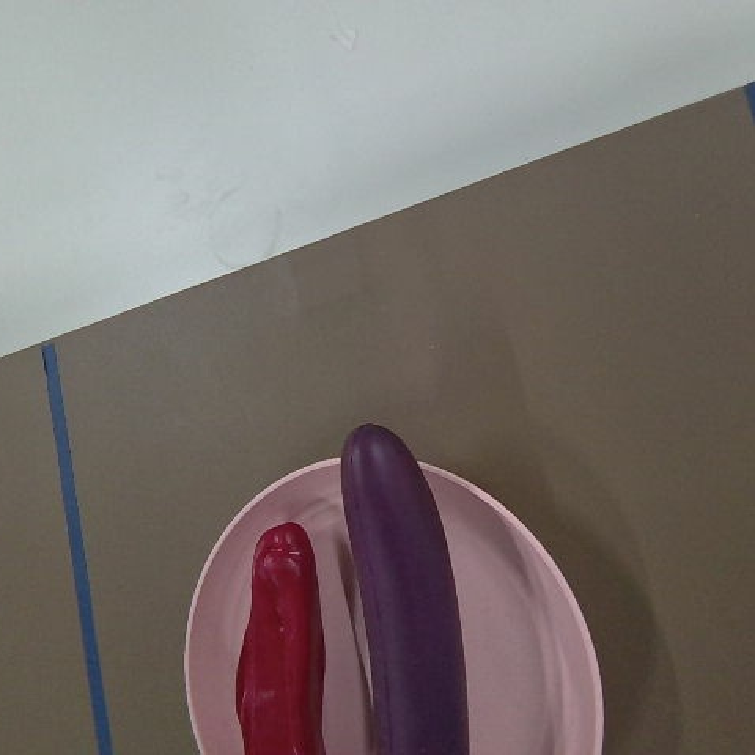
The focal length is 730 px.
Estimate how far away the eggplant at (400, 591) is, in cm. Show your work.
Physical size ≈ 3.8 cm
Edges: (362, 597), (453, 584)
Apparent size = √((453 - 362)² + (597 - 584)²) = 92 px
Distance from the camera = focal length · physical size / apparent size = 730 · 3.8 / 92 = 30.2 cm
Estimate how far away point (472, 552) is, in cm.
33.2
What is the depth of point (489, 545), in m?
0.326
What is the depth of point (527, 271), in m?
0.336
